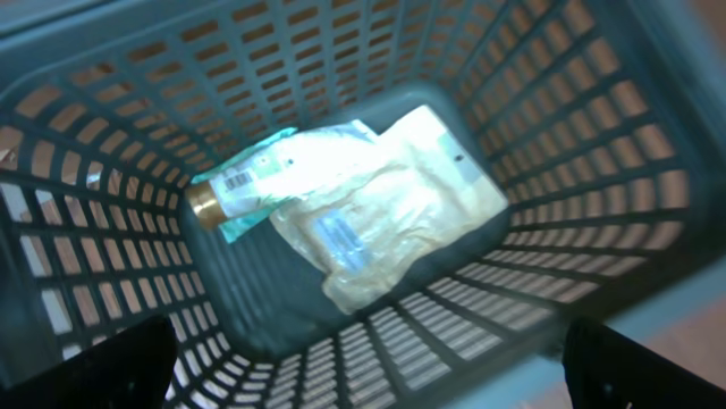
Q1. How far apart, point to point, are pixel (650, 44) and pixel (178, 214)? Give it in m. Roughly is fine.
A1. Approximately 0.44 m

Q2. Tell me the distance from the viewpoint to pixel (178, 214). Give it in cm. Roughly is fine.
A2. Approximately 41 cm

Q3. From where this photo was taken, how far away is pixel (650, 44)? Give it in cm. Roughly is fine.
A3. Approximately 23 cm

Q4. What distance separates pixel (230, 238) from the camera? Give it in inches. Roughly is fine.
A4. Approximately 16 in

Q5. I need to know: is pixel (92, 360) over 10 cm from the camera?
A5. No

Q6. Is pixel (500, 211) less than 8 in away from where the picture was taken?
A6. No

